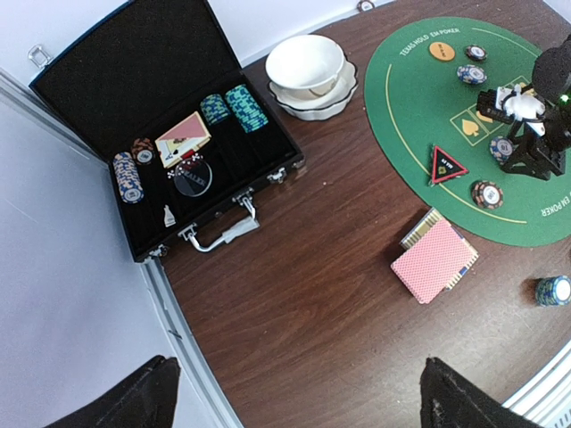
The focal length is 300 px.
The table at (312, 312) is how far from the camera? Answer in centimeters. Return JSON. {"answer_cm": 38.0}
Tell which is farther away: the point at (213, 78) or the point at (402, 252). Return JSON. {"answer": "point at (213, 78)"}
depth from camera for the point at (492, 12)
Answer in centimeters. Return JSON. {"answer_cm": 46.4}
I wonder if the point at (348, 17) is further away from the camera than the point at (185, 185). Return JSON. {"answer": true}
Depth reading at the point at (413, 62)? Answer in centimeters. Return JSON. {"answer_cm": 45.1}
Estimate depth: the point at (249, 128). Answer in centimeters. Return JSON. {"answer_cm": 43.5}
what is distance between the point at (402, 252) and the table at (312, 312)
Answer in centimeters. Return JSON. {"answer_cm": 14.3}
